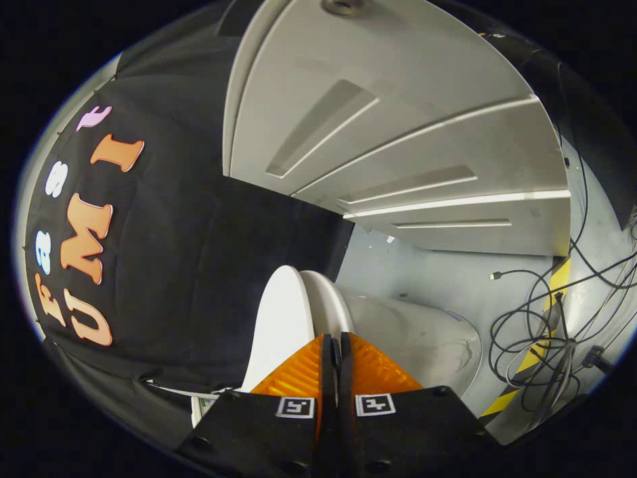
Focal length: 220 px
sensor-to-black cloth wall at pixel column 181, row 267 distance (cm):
83.6
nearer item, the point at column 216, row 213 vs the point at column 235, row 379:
point at column 216, row 213
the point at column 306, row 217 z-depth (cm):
106.2
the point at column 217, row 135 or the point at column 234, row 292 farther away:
point at column 234, row 292
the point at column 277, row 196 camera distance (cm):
96.8
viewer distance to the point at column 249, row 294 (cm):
102.8
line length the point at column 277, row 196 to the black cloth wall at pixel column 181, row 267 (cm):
56.5
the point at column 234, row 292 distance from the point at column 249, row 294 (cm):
7.8
